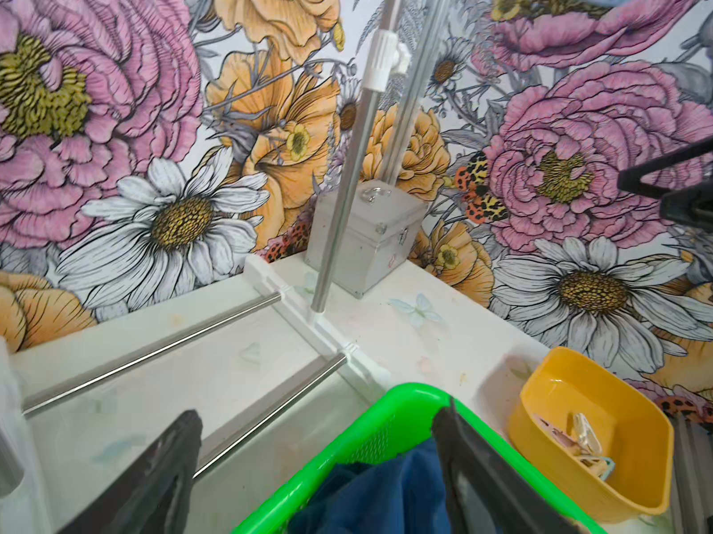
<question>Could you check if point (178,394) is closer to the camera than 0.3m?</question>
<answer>No.</answer>
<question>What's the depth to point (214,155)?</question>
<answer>Estimated at 44.6cm.</answer>
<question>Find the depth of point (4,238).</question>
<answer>Around 29.4cm.</answer>
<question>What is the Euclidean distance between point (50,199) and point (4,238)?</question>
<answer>I'd say 6.2cm.</answer>
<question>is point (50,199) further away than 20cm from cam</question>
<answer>Yes.</answer>
